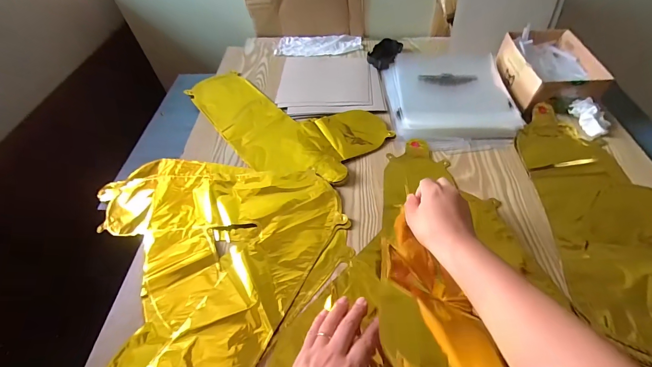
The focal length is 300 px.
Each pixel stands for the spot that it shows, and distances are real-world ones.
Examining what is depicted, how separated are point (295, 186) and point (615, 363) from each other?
0.395 metres

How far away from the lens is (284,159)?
526mm

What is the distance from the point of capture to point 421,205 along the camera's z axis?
0.385 metres

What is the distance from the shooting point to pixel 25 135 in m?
0.694

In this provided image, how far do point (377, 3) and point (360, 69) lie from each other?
201 mm

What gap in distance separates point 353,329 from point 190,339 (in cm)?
19.3

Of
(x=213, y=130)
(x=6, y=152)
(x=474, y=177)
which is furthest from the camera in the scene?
(x=6, y=152)

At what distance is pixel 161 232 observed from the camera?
0.456 meters

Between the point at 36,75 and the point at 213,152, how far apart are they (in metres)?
0.687

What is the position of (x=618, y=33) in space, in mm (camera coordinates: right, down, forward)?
(801, -410, 822)

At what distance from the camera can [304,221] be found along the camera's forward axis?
450mm

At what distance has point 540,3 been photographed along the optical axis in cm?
63.6

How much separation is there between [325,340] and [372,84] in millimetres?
523

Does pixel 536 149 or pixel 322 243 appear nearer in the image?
pixel 322 243

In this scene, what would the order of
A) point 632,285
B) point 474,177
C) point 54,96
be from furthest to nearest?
point 54,96 → point 474,177 → point 632,285

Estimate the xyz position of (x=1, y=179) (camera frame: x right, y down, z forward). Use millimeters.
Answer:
(-693, -8, 641)

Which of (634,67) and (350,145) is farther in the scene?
(634,67)

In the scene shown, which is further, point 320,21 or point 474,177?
point 320,21

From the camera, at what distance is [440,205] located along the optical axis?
1.203 feet

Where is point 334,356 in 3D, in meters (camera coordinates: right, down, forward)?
(0.009, 0.173, 0.301)

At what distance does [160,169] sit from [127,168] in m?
0.112

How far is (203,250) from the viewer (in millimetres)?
425

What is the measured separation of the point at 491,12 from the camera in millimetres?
674
